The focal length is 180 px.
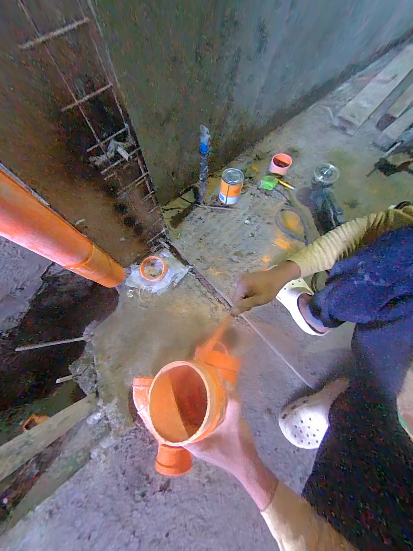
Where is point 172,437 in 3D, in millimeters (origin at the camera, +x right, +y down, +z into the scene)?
(-39, 183, 201)

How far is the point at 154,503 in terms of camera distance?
18.34 inches

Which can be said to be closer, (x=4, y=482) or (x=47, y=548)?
(x=47, y=548)

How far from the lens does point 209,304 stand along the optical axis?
0.63m

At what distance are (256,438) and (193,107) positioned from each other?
2.912ft

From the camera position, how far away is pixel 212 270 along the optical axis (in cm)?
65.3

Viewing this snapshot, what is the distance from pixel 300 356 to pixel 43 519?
830mm

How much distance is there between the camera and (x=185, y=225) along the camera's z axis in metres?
0.70

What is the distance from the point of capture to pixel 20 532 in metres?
0.46

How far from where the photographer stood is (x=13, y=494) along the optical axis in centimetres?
50.0

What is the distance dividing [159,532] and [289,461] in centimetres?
38.0

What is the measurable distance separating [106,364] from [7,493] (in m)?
0.40

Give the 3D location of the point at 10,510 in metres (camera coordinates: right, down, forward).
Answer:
(-0.541, 0.649, 0.490)

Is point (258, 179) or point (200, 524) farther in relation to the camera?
point (258, 179)

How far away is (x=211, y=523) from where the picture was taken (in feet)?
1.50

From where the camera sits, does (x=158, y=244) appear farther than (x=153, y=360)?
Yes

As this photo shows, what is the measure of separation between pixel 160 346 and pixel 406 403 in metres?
0.55

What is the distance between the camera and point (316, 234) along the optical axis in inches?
28.47

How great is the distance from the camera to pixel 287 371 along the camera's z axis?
0.57m

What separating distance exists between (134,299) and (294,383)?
604mm

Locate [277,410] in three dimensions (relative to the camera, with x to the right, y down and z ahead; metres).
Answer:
(0.215, 0.411, 0.540)
